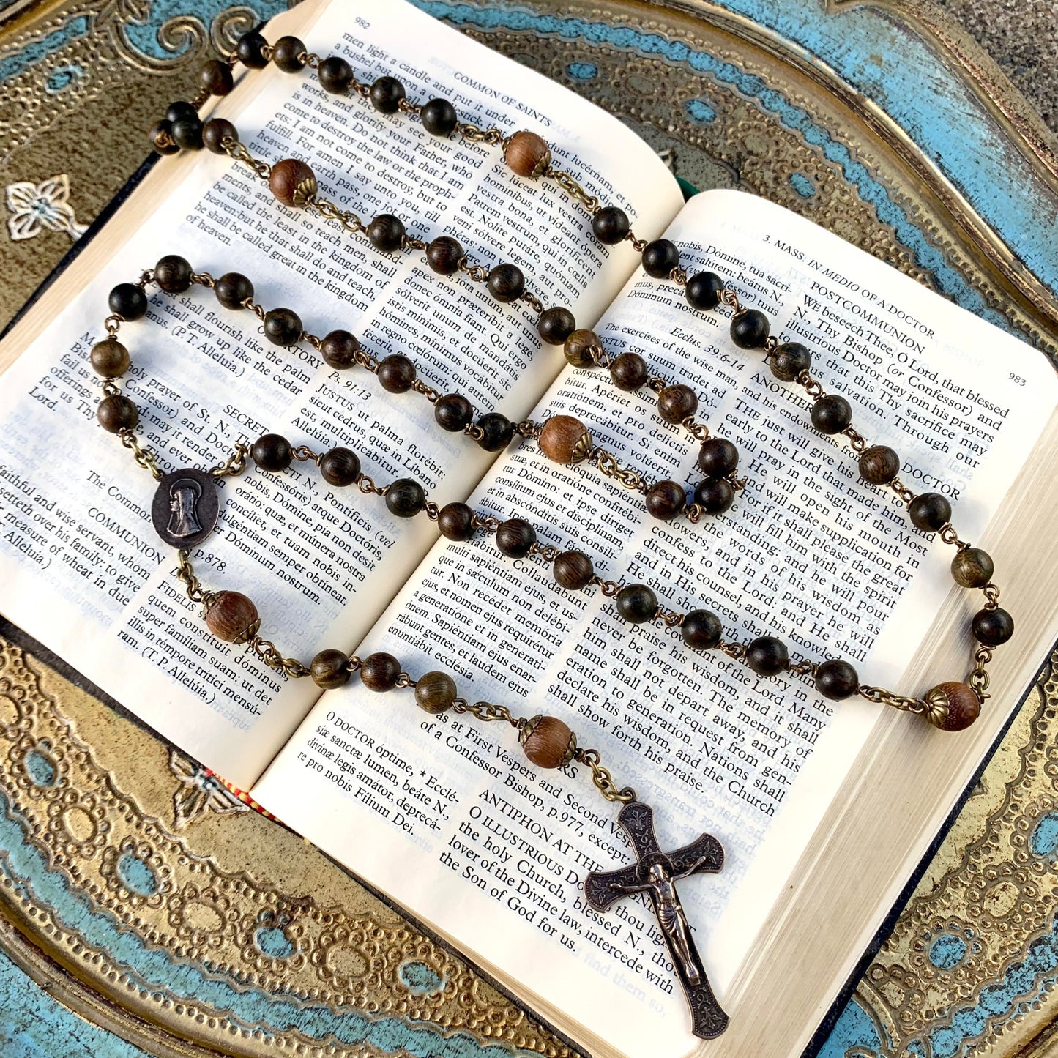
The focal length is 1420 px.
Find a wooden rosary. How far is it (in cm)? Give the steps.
Position in the image: (491, 433)
Edges: (158, 144), (958, 729)
Apparent span = √((958 - 158)² + (729 - 144)²) = 991 px
Physical span ≈ 21.3 cm
Distance from the camera = focal length · physical span / apparent span = 1420 · 21.3 / 991 = 30.5 cm
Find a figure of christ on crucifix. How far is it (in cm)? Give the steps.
Position in the image: (665, 903)
Edges: (629, 803), (713, 1036)
Apparent span = √((713 - 629)² + (1036 - 803)²) = 248 px
Physical span ≈ 4.9 cm
Distance from the camera = focal length · physical span / apparent span = 1420 · 4.9 / 248 = 28.1 cm
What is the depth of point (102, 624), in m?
0.30
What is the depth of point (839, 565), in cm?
30.4
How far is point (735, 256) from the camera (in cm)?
32.5
